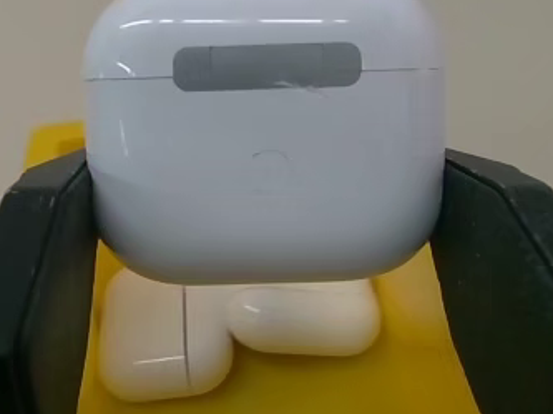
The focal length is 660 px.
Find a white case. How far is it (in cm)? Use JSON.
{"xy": [264, 125], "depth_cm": 8.5}
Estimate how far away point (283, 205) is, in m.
0.09
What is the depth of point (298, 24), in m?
0.09
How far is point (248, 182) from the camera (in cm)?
8.5
